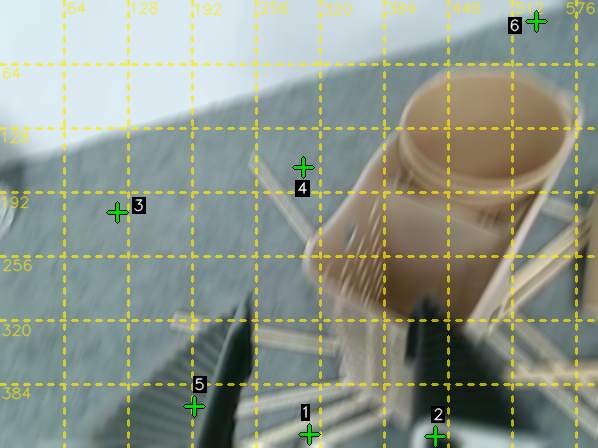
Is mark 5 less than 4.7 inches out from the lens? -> Yes.
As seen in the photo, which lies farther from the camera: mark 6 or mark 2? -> That would be mark 6.
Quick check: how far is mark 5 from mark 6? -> It comes to 23.3 inches.
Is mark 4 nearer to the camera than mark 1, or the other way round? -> Going with mark 1.
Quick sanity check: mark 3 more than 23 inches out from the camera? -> No.
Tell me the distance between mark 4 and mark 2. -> It comes to 15.9 inches.
